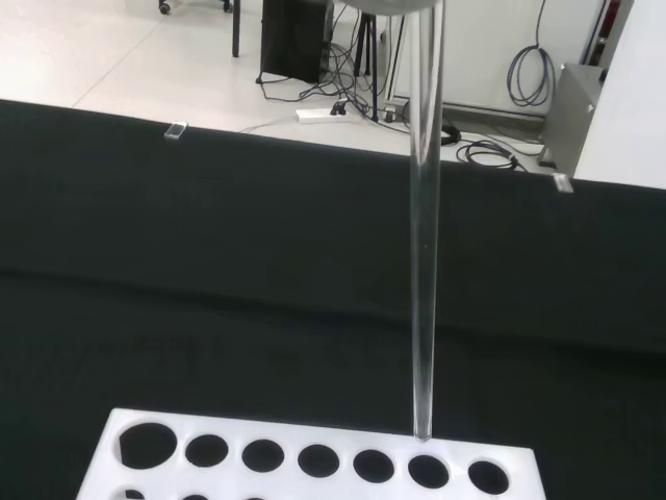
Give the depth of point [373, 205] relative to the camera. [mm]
approximately 720 mm
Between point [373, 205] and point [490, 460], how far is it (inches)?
approximately 16.4 in
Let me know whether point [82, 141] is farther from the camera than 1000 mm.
no
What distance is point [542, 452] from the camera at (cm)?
approximately 46.1 cm
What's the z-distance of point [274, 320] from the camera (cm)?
approximately 54.1 cm
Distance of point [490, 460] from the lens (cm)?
approximately 33.8 cm
